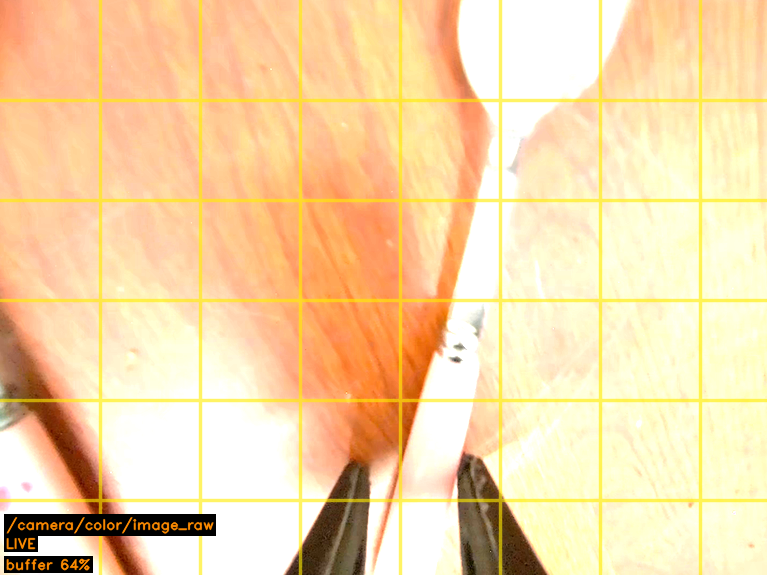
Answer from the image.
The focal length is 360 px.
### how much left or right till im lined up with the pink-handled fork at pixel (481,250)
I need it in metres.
right: 0.013 metres

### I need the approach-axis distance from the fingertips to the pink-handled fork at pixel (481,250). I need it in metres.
0.010 metres

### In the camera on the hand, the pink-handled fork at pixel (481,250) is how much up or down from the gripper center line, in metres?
up: 0.057 metres

